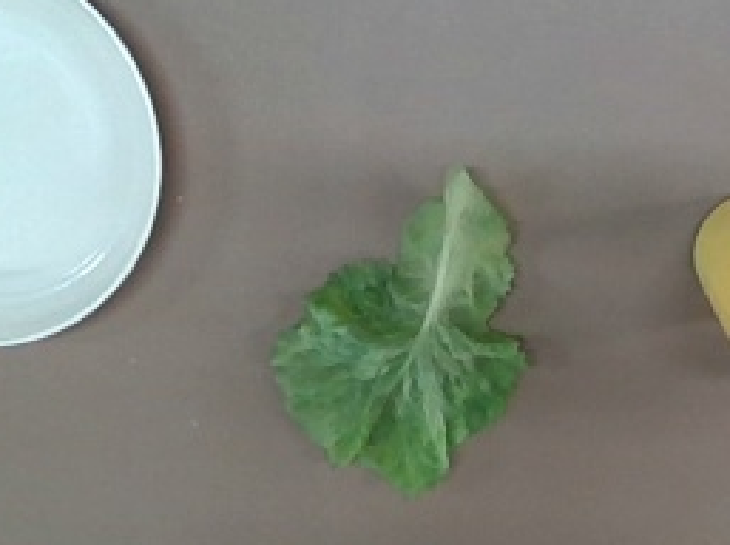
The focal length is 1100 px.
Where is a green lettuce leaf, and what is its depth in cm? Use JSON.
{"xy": [407, 342], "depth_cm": 55.0}
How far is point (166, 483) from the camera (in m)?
0.591
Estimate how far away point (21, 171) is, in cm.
54.8
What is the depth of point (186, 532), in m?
0.597
